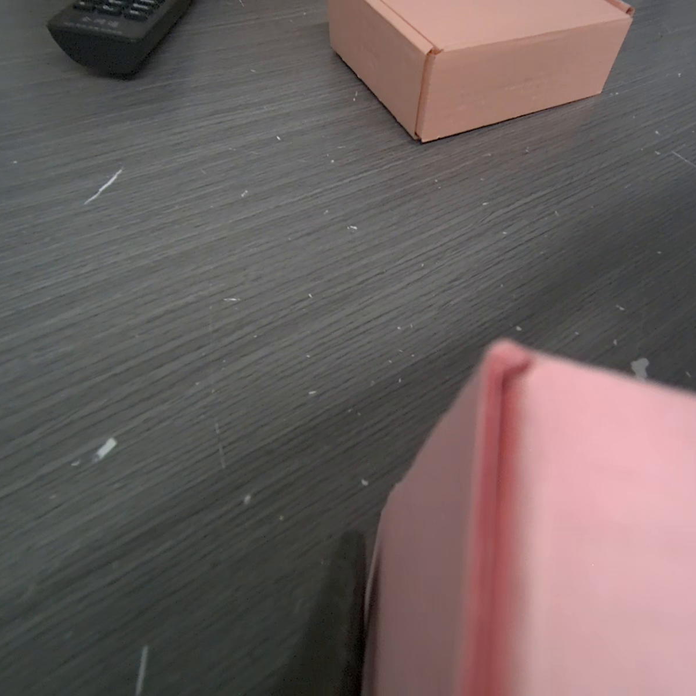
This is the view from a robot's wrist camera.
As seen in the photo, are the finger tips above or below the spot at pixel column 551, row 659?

above

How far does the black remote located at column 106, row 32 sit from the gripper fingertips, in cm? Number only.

25.8

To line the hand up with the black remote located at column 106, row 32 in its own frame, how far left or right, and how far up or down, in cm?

13.7 left / 12.6 up

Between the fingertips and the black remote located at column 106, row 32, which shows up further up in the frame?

the black remote located at column 106, row 32

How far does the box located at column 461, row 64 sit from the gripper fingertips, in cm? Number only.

20.0

